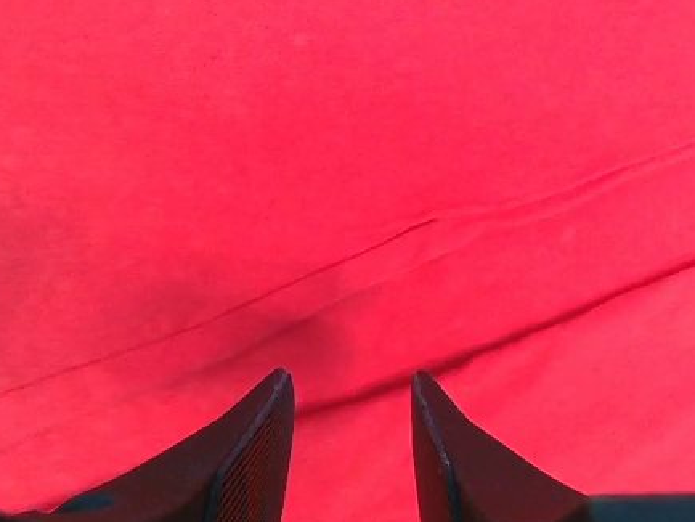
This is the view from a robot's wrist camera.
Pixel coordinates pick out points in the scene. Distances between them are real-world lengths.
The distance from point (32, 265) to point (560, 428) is 15.9 cm.
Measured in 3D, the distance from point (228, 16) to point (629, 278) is 13.3 cm.
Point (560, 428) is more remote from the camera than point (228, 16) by 3.6 cm.
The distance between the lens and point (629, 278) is 18.4 cm.
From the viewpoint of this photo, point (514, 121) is 17.0 cm away.
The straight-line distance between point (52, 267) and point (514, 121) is 12.6 cm.
